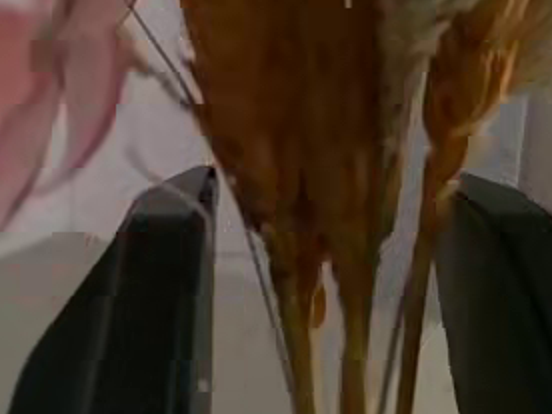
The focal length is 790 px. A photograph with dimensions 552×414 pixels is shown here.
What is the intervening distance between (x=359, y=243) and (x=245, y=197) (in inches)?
0.61

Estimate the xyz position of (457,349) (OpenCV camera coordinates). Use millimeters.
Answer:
(22, 17, 100)

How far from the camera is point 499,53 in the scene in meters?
0.093

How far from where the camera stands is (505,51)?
0.306 ft

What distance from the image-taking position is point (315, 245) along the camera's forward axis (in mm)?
96

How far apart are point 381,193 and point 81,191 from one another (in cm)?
79.4

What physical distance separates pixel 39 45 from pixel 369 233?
721mm

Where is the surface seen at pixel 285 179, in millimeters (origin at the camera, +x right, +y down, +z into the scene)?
(1, -4, 97)

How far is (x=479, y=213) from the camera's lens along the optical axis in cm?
9.1

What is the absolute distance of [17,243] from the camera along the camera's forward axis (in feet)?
2.582

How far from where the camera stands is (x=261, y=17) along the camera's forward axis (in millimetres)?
94

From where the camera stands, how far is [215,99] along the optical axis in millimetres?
98

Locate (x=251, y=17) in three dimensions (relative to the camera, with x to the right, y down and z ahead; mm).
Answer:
(-3, -23, 94)

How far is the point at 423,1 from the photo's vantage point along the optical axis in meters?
0.087

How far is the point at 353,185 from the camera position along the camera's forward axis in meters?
0.095
